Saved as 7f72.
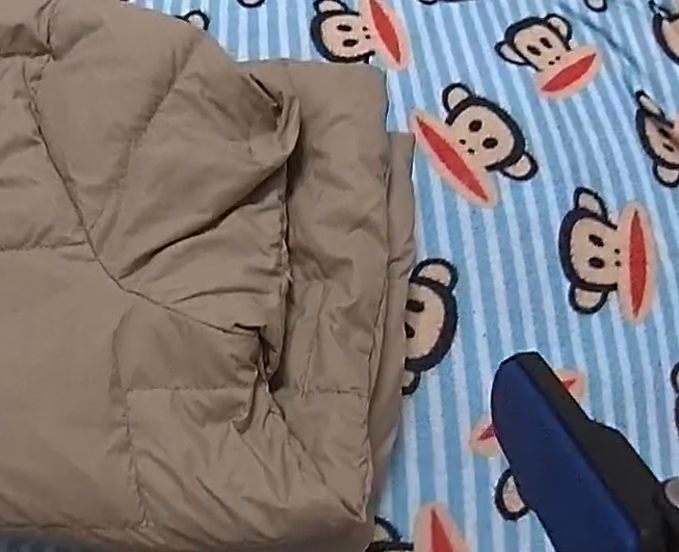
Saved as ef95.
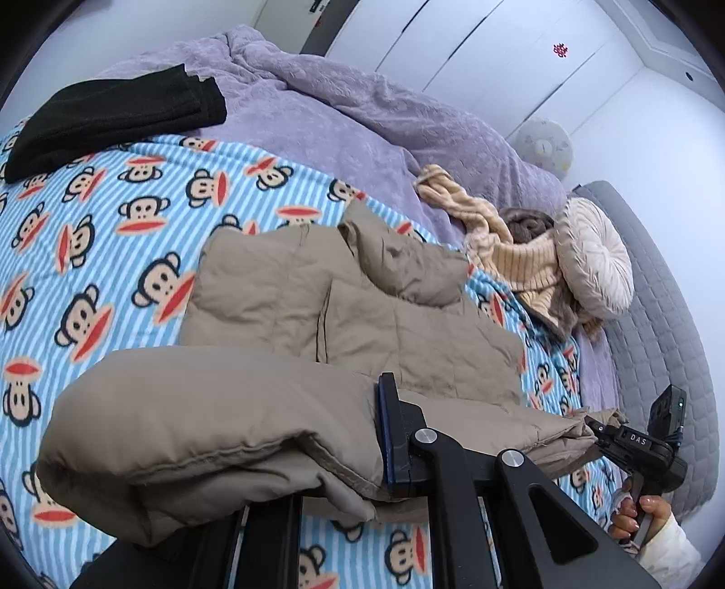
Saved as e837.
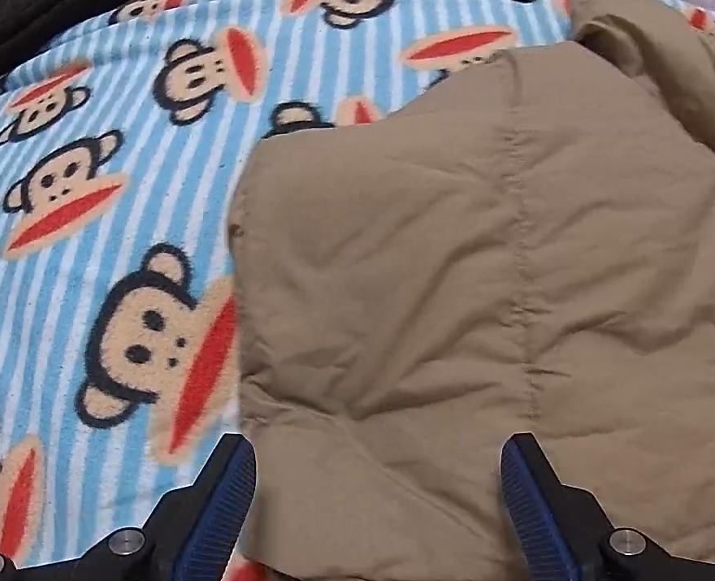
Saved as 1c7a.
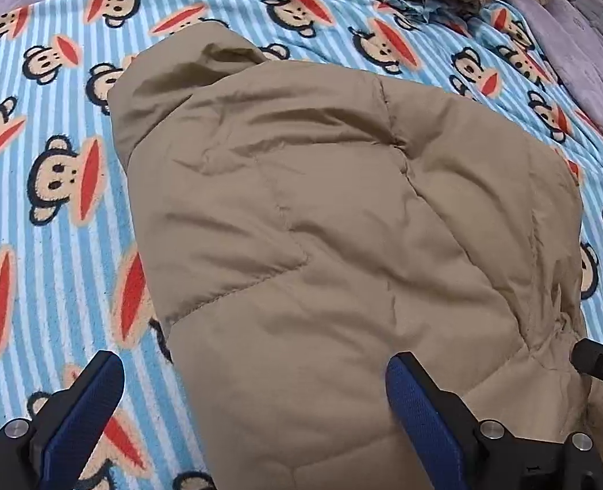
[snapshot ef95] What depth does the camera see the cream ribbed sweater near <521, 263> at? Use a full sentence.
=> The scene depth at the cream ribbed sweater near <521, 263> is 62.3 centimeters.
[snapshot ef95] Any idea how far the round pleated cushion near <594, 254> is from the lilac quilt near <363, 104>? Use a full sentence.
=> The lilac quilt near <363, 104> lies at a distance from the round pleated cushion near <594, 254> of about 79.6 centimeters.
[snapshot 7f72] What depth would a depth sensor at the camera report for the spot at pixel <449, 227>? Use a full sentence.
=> The depth of the spot at pixel <449, 227> is 39.3 centimeters.
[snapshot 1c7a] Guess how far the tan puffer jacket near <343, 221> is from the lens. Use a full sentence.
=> The camera sees the tan puffer jacket near <343, 221> at a depth of 13.6 centimeters.
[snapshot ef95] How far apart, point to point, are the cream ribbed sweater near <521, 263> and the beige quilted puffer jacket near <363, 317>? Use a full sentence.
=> As the crow flies, the cream ribbed sweater near <521, 263> to the beige quilted puffer jacket near <363, 317> is 50.9 centimeters.
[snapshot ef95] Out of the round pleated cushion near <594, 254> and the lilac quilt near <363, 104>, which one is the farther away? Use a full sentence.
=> Between the round pleated cushion near <594, 254> and the lilac quilt near <363, 104>, the object deeper in the scene is the lilac quilt.
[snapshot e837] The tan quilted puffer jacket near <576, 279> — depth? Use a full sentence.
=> From the lens, the tan quilted puffer jacket near <576, 279> is about 14.9 centimeters away.
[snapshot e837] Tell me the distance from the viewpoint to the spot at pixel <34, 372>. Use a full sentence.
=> The distance between the camera and the spot at pixel <34, 372> comes out to 18.3 centimeters.
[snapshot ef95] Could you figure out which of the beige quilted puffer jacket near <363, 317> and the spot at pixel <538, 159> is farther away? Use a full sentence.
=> Looking at the beige quilted puffer jacket near <363, 317> and the spot at pixel <538, 159>, the one further back is the spot at pixel <538, 159>.
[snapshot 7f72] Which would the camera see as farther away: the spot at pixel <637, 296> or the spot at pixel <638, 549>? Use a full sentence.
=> Given the spot at pixel <637, 296> and the spot at pixel <638, 549>, the farther one from the lens is the spot at pixel <637, 296>.
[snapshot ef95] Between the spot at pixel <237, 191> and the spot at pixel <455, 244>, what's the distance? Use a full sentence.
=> The spot at pixel <237, 191> and the spot at pixel <455, 244> sit about 46.4 centimeters from each other.
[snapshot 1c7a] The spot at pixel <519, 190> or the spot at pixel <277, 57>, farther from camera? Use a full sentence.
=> Comparing the spot at pixel <277, 57> and the spot at pixel <519, 190>, the more distant object is the spot at pixel <277, 57>.
